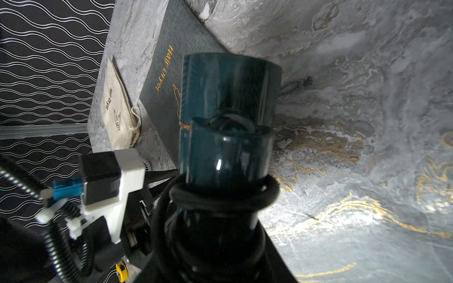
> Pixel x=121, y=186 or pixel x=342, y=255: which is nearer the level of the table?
Pixel x=342, y=255
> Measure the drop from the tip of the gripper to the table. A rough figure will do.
11 cm
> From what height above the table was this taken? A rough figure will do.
18 cm
